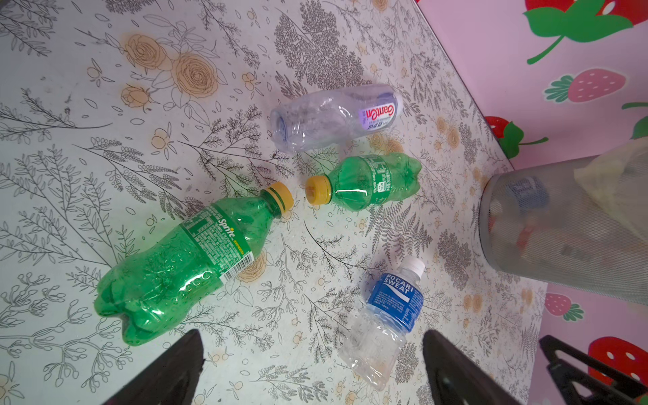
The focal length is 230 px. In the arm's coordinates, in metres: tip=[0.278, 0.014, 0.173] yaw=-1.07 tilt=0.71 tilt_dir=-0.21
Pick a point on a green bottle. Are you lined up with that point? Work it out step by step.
Green bottle: pixel (149, 290)
Spot straight below the gripper: (234, 272)
Gap right in the picture ~ -0.067 m
Gap up in the picture ~ 0.005 m, ignoring height (the point only appears below the landing spot because of the viewpoint)
Picture right, in the arm's axes = (cos(yaw), sin(yaw)) = (cos(-1.07), sin(-1.07)) = (0.480, -0.877)
Picture up, in the arm's axes = (-sin(yaw), cos(yaw)) = (0.877, 0.480)
Move = gap right * picture right + gap up * picture up = -0.067 * (0.480, -0.877) + 0.005 * (0.877, 0.480) = (-0.028, 0.061) m
Goal = tip + move = (0.278, 0.014) + (-0.028, 0.061) = (0.250, 0.075) m
Distance to move = sqrt((-0.028)**2 + 0.061**2) = 0.067 m
Lined up (within 0.02 m)? 0.067 >= 0.02, so no
